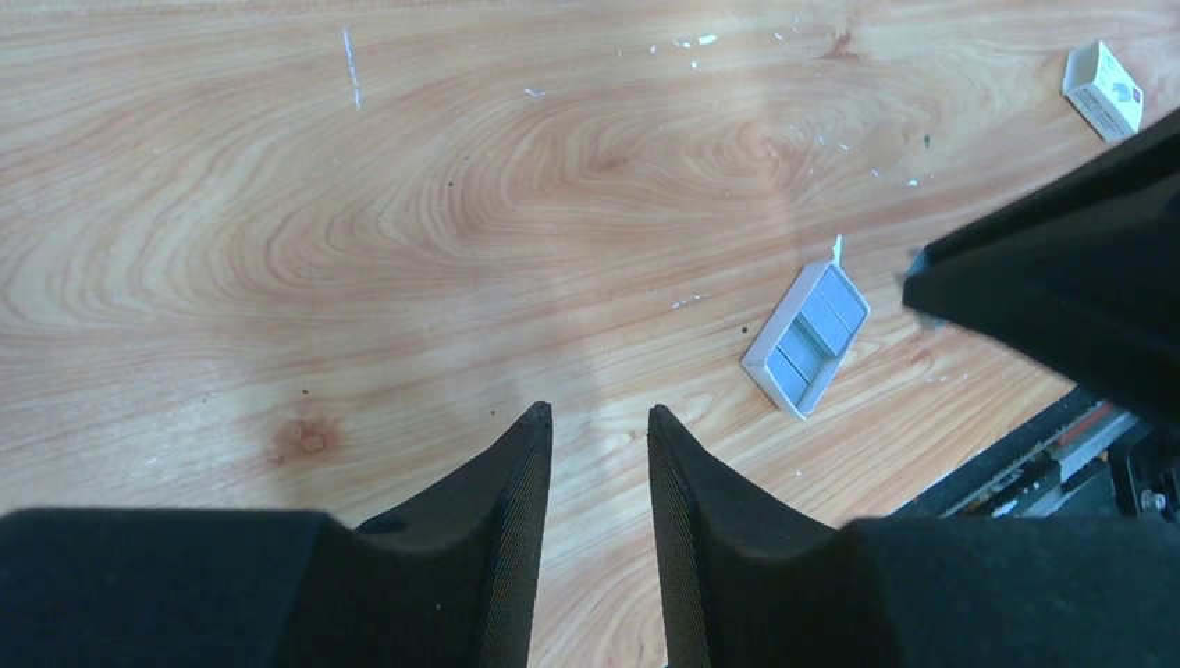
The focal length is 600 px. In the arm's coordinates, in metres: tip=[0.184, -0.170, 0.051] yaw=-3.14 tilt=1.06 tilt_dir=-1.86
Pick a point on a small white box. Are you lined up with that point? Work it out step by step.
Small white box: at (1104, 93)
Going straight down, the gripper lands at: (533, 412)
Error right in the picture: about 0.331 m
Error up in the picture: about 0.187 m
Picture right, in the arm's axes = (cos(yaw), sin(yaw)) = (cos(-3.14), sin(-3.14)) = (-1.000, -0.002)
Picture up, in the arm's axes = (-sin(yaw), cos(yaw)) = (0.002, -1.000)
Move = error right * picture right + error up * picture up = 0.331 * (-1.000, -0.002) + 0.187 * (0.002, -1.000) = (-0.331, -0.188) m
Goal = tip + move = (0.184, -0.170) + (-0.331, -0.188) = (-0.147, -0.358) m
Length of the move = sqrt((-0.331)^2 + (-0.188)^2) = 0.381 m
Lined up (within 0.02 m)? 0.381 >= 0.02, so no
